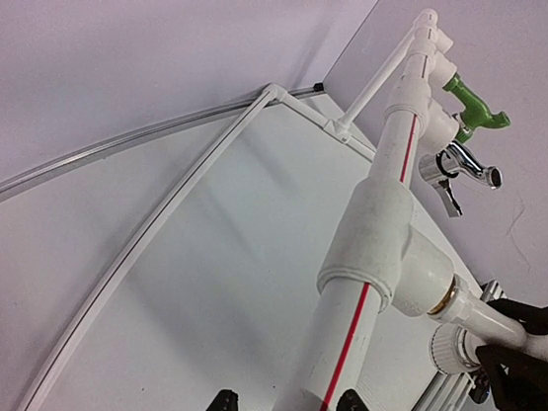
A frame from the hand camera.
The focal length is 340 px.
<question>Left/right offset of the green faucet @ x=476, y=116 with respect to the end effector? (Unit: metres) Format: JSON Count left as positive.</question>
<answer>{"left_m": -0.227}</answer>
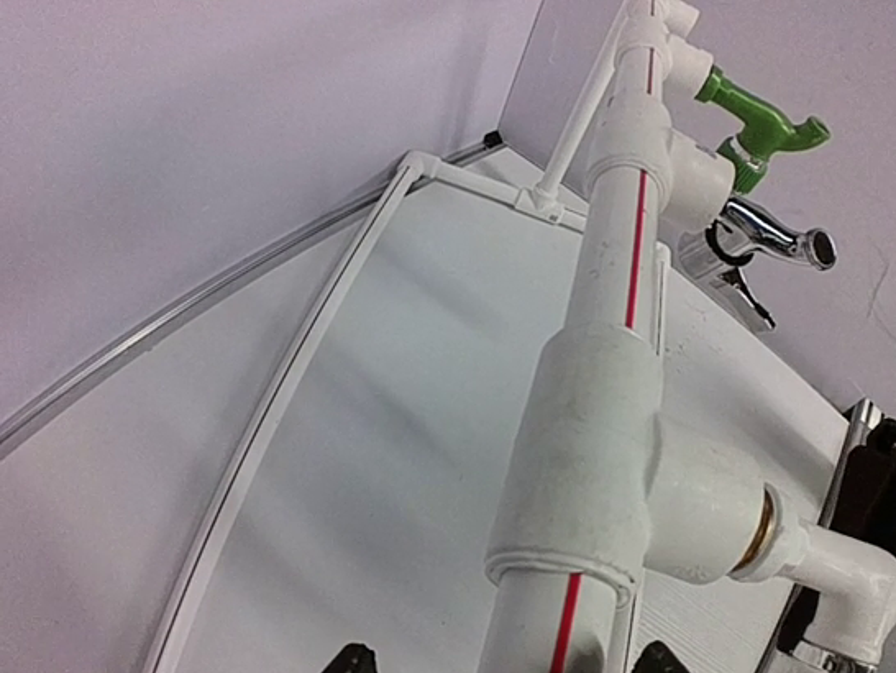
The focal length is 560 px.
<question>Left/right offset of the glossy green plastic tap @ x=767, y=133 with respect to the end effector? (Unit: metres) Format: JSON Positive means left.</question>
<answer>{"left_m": -0.172}</answer>
